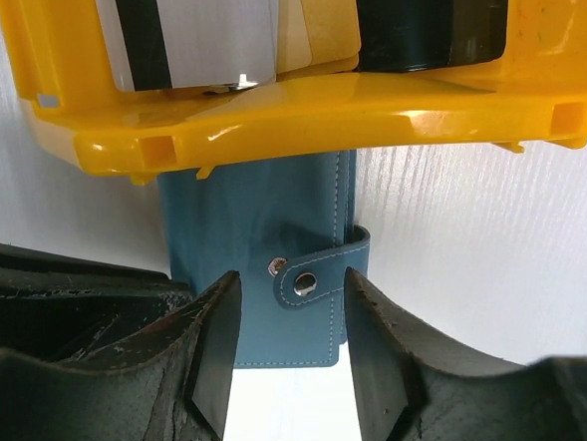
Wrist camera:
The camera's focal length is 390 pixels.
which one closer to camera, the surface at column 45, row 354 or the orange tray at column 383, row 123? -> orange tray at column 383, row 123
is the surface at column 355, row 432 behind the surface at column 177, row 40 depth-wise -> Yep
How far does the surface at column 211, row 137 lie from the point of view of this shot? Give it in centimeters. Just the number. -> 8.6
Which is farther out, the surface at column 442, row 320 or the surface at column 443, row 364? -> surface at column 442, row 320
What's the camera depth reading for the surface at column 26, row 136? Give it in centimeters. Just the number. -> 15.8
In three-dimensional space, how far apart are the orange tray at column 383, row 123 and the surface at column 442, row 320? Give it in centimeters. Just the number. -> 14.2
